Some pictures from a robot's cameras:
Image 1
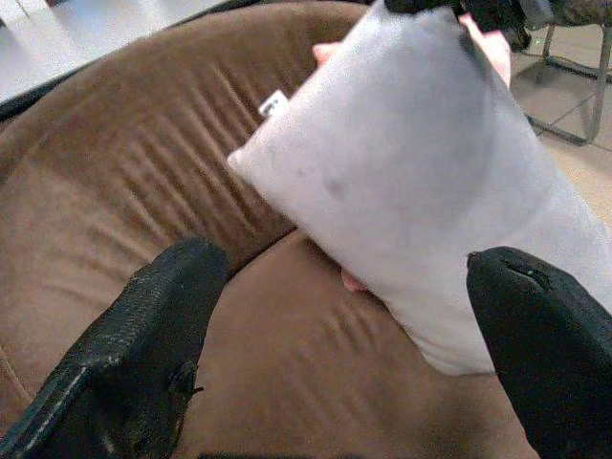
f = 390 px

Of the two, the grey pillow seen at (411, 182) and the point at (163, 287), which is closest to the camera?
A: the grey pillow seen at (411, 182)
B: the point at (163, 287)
B: the point at (163, 287)
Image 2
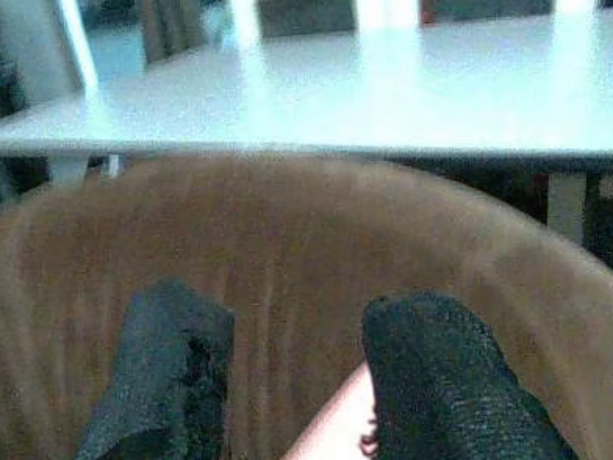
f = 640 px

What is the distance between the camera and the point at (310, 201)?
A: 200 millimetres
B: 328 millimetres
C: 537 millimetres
C: 537 millimetres
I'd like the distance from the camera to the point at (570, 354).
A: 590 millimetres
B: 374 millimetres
B: 374 millimetres
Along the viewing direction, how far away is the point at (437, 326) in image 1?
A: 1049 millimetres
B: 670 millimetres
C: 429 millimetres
C: 429 millimetres
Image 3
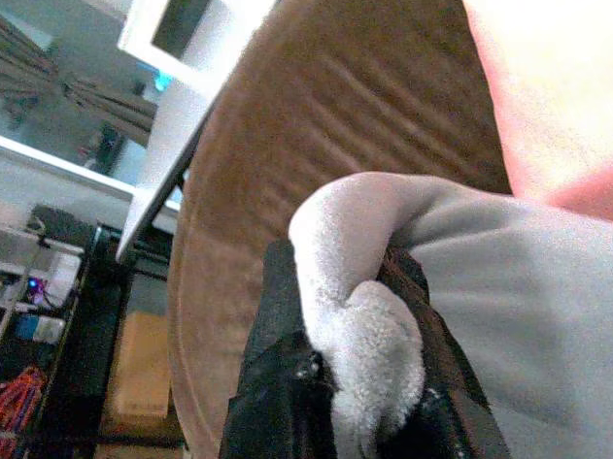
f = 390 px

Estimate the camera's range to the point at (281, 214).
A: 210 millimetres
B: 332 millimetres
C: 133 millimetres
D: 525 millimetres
D: 525 millimetres
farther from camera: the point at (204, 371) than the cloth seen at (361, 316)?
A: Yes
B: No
A: Yes
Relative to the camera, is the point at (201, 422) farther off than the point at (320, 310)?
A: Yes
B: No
A: Yes
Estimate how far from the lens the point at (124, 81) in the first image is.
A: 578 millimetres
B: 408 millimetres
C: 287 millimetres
A: 578 millimetres
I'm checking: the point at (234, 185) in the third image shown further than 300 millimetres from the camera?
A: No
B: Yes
B: Yes
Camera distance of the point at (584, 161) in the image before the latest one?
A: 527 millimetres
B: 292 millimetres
A: 527 millimetres
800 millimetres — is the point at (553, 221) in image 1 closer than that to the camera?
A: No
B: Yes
B: Yes
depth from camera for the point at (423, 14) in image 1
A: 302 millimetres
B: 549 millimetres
A: 302 millimetres
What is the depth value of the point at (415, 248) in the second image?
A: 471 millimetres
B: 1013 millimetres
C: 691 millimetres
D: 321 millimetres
A: 471 millimetres
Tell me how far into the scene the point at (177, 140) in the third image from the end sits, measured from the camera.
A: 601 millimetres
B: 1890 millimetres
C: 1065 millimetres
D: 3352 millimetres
A: 601 millimetres
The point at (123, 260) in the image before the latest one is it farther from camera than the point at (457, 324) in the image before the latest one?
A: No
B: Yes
B: Yes
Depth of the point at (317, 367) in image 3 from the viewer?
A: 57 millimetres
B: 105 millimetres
A: 57 millimetres
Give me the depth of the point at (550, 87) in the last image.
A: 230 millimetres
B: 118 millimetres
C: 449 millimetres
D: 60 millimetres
A: 230 millimetres
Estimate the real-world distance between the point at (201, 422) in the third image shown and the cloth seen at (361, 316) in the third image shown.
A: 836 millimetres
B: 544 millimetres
B: 544 millimetres
